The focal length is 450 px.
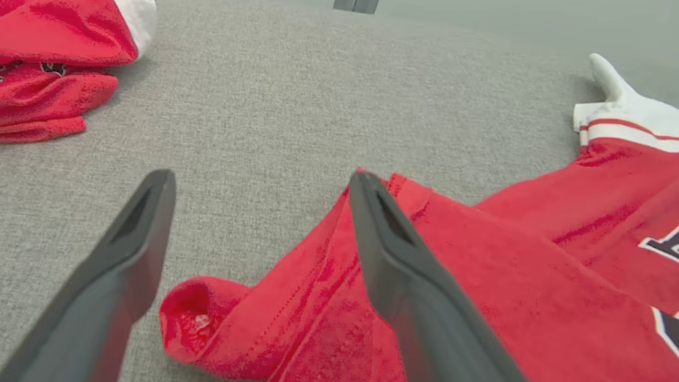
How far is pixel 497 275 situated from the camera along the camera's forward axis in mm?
201

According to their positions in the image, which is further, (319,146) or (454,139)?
(454,139)

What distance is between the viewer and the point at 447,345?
0.072m

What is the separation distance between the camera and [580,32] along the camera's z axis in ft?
2.799

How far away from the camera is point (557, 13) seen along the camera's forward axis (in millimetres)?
817

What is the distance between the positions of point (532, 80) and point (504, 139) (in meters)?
0.106

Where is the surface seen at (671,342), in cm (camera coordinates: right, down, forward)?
(13.2, 6.1, 20.7)

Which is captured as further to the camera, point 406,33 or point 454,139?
point 406,33

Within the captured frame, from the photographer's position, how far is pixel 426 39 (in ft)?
1.316

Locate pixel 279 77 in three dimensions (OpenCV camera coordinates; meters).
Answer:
(-0.040, -0.076, 0.292)

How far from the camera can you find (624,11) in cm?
83.5

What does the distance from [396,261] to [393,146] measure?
18.9cm

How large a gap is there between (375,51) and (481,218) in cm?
19.2

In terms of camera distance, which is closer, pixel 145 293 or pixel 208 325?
pixel 145 293

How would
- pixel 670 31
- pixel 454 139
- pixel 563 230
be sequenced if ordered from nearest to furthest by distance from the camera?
pixel 563 230, pixel 454 139, pixel 670 31

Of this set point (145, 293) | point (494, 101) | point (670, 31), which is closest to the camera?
point (145, 293)

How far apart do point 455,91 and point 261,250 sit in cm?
20.4

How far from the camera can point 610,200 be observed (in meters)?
0.264

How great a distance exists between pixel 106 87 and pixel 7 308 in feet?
0.415

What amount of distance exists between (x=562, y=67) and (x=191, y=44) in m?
0.317

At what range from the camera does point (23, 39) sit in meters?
0.199

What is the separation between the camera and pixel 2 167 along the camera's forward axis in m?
0.186

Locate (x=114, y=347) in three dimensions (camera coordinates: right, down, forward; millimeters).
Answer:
(-36, 26, 68)
